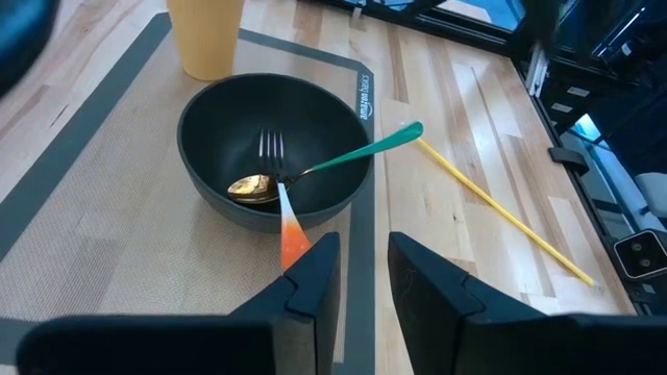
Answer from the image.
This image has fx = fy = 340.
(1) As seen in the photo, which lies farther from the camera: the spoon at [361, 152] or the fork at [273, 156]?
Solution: the fork
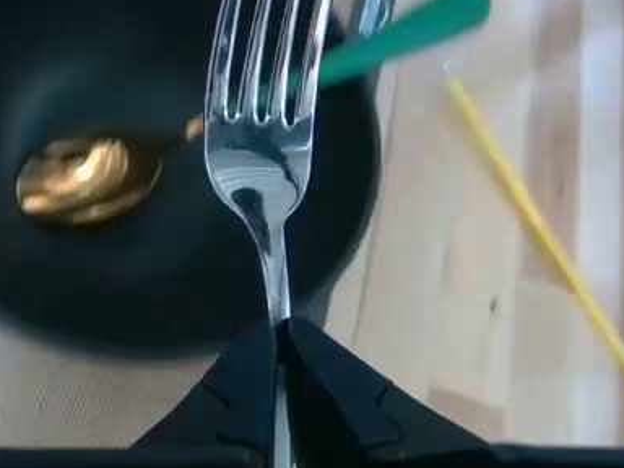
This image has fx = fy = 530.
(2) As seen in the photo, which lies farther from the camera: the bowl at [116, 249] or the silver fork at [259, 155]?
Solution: the bowl
